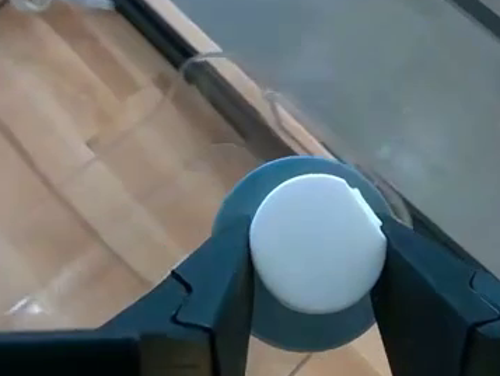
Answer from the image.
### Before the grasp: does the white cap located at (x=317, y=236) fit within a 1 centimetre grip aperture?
No

